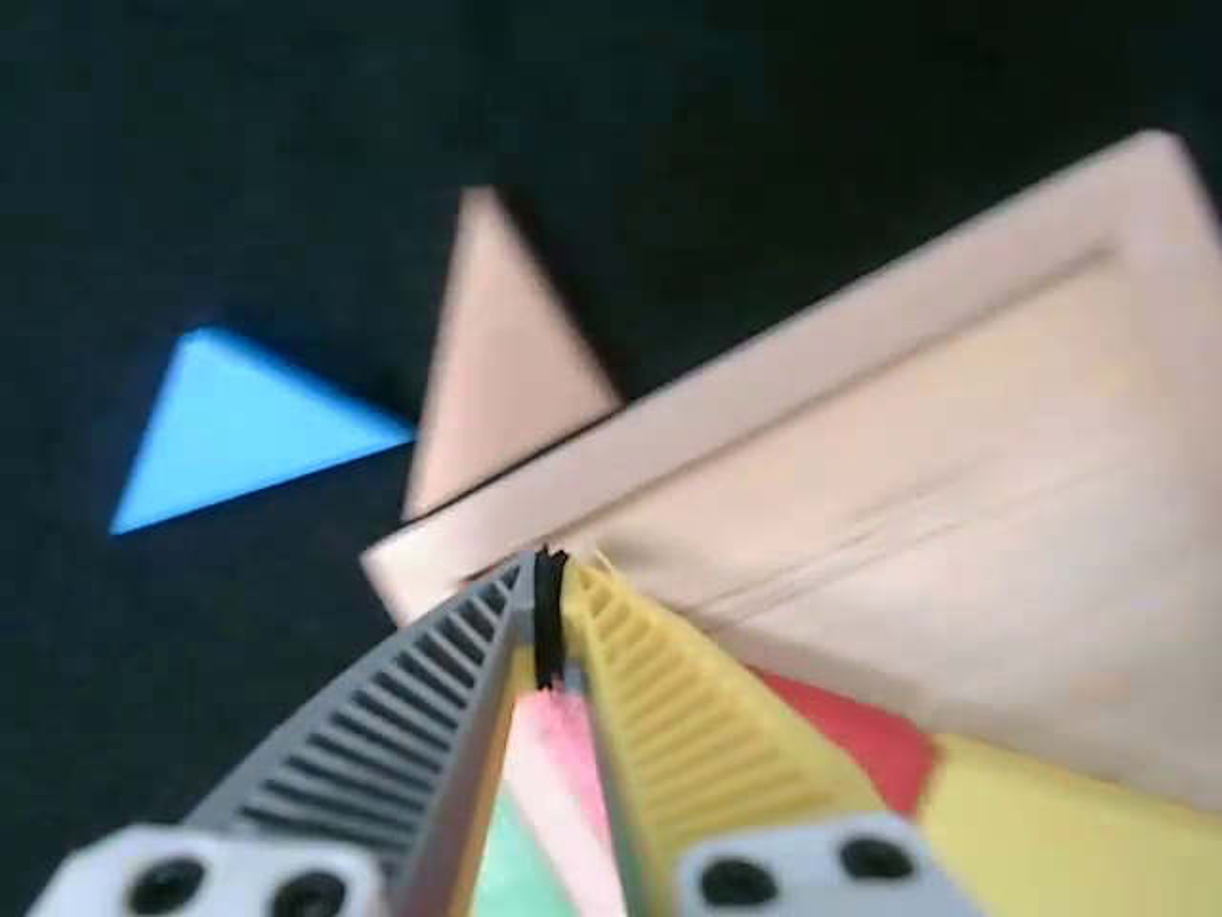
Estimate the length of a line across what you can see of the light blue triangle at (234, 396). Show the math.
Actual span ≈ 2.2 cm
Edges: (213, 329), (263, 487)
Apparent span = √((263 - 213)² + (487 - 329)²) = 166 px
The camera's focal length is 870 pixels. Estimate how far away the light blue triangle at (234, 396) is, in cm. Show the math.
Distance = focal length · actual span / apparent span = 870 · 2.2 / 166 = 11.5 cm
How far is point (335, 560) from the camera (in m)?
0.127
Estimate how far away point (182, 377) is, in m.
0.117
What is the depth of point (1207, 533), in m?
0.115
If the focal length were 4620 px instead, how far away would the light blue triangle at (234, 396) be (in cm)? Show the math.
Distance = focal length · actual span / apparent span = 4620 · 2.2 / 166 = 61.2 cm
